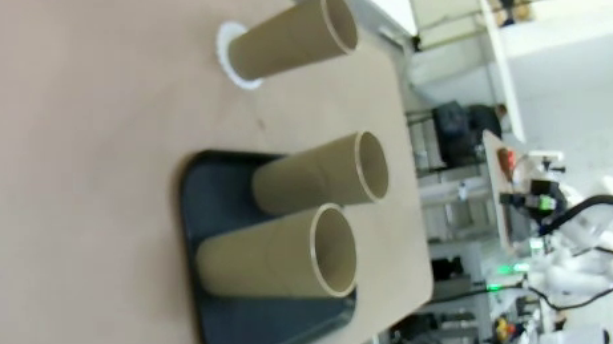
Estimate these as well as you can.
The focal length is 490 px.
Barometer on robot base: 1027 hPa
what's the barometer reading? 1027 hPa
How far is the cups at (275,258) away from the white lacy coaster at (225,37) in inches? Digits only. 13.3
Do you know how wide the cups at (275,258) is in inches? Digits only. 2.9
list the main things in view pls Tan cylinders, dark tray, white round coaster, table, cables, cluttered background
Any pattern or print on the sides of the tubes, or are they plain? Plain tan, no visible print
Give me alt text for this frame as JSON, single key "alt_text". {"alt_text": "Tilted, slightly blurry view of three tan cardboard-like tubes on a table, two on a dark tray and one on a white round base, with a cluttered room behind."}
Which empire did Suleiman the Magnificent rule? Suleiman the Magnificent ruled the Ottoman Empire.
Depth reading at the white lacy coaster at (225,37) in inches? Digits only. 24.0
